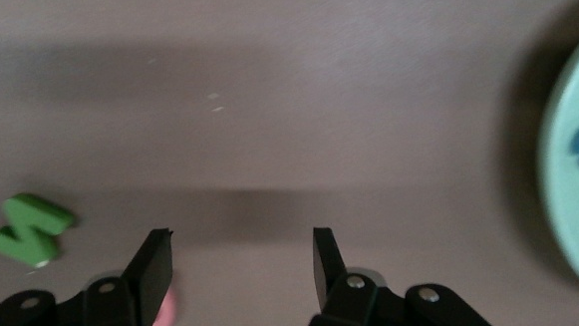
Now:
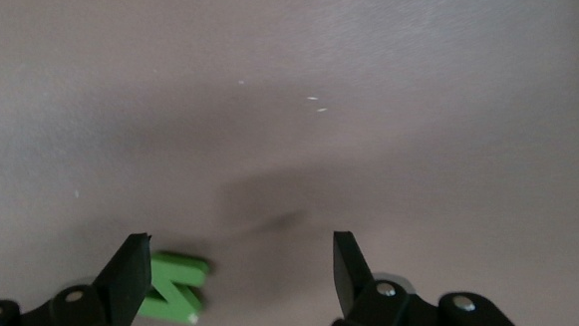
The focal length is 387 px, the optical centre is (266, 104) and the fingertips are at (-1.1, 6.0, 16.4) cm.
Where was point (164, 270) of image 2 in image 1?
[27, 214]
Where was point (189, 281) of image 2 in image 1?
[50, 230]
